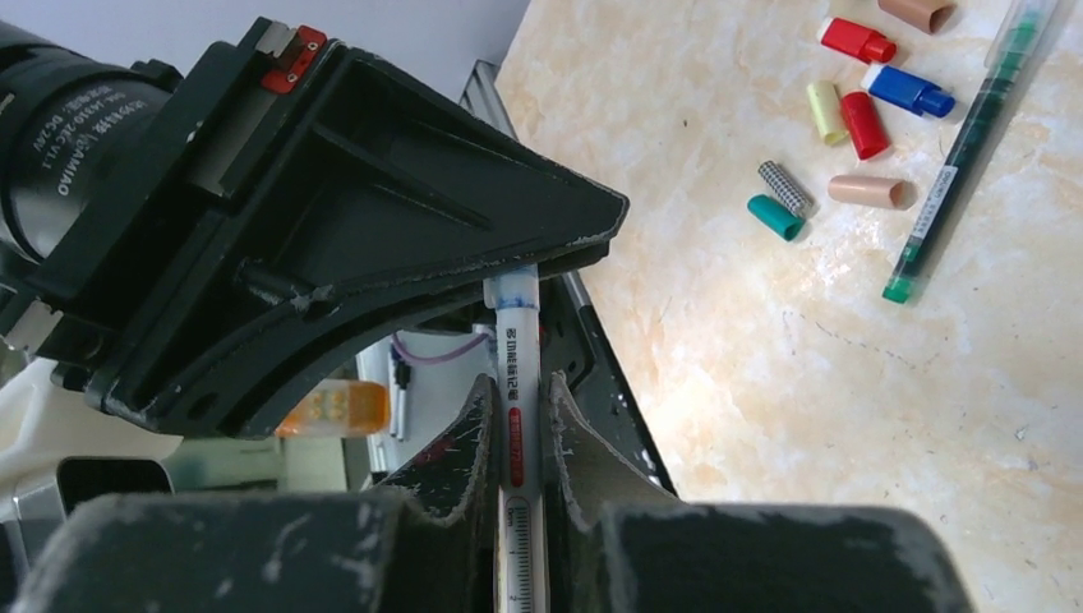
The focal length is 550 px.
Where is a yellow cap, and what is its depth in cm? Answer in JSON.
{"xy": [825, 105], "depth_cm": 26.6}
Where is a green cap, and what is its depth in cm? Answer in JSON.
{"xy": [765, 207], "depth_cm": 29.3}
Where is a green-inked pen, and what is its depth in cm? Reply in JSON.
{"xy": [945, 192], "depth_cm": 22.2}
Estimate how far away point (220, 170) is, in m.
0.123
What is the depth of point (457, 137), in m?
0.146
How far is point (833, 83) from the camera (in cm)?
27.3
